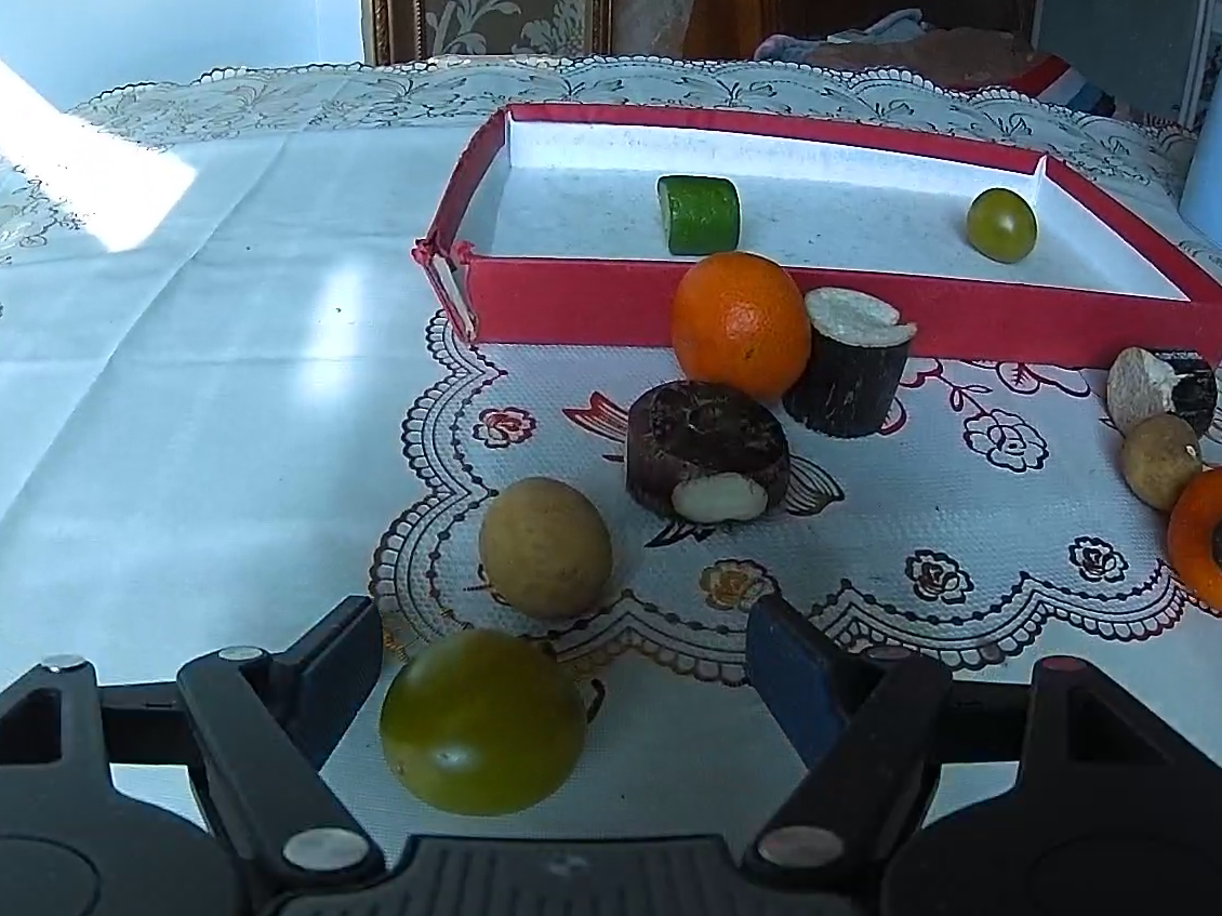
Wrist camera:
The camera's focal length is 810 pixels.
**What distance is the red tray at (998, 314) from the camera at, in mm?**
About 246 millimeters.

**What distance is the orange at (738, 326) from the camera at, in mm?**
About 206 millimeters.

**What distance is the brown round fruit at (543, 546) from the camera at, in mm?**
About 163 millimeters.

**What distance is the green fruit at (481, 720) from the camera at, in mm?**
About 118 millimeters.

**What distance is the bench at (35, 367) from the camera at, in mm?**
About 247 millimeters.

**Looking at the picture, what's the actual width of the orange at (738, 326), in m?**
Around 0.039 meters, I'd say.

